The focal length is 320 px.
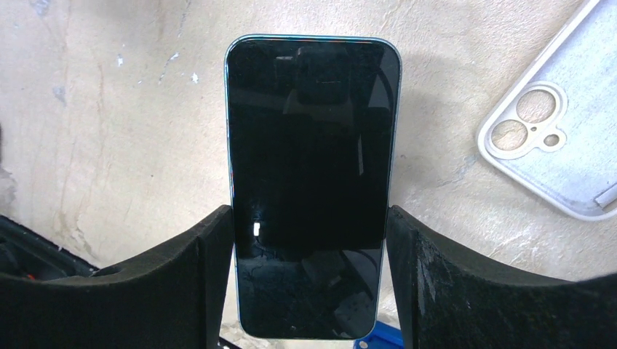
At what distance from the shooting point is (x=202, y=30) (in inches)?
8.22

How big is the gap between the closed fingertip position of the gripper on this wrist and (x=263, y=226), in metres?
0.023

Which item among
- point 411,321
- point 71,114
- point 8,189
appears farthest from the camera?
point 8,189

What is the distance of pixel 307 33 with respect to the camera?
0.185 meters

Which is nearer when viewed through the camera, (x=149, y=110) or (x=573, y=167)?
(x=573, y=167)

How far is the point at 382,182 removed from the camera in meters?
0.137

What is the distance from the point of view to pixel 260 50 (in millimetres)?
121

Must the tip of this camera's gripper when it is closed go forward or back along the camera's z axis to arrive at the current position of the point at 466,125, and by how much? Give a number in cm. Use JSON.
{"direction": "forward", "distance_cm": 2.1}

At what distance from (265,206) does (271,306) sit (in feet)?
0.174

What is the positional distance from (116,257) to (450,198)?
32.2 cm

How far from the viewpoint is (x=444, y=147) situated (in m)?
0.178

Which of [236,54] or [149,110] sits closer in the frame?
[236,54]

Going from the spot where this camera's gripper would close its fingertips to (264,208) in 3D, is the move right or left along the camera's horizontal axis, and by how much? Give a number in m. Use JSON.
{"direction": "left", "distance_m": 0.021}

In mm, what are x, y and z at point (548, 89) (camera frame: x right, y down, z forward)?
(113, -43, 150)

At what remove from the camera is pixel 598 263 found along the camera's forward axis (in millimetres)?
168

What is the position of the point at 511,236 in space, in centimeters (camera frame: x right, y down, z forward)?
(11.3, 3.3, 18.0)

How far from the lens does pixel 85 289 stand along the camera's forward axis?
0.050m

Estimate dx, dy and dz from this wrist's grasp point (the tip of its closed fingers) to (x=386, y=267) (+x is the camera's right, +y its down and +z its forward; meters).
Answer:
(0.051, 0.045, 0.064)

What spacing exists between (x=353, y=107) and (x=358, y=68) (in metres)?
0.015

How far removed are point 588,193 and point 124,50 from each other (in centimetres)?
31.1

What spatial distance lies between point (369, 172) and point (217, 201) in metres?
0.152

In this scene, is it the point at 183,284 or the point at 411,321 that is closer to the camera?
the point at 183,284

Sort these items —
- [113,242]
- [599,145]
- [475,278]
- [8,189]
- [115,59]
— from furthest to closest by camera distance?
[8,189], [113,242], [115,59], [599,145], [475,278]

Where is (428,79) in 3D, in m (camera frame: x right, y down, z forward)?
(0.062, -0.054, 0.170)

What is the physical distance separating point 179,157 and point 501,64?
0.225m

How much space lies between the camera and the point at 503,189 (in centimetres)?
17.4

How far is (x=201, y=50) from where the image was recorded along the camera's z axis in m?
0.214
